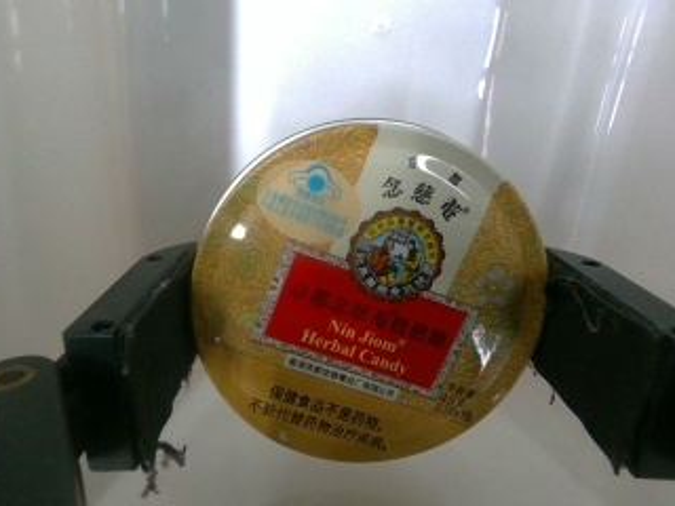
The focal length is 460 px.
**Please report the distance between the lens and the surface at [600, 416]. Give it in cm. Number only.**
8.0

**From the camera, how far is the surface at [108, 87], in cm? Number only.**
13.8

**Work out whether the surface at [323, 43] or the surface at [334, 437] is the more distant one.**
surface at [323, 43]

**Tell me the distance from the viewpoint to the surface at [60, 72]. Give it in cm. Number only.**
13.6

**Give an estimate of the distance between the surface at [60, 72] and the surface at [334, 437]. Give it in cm. Number only.**
13.3

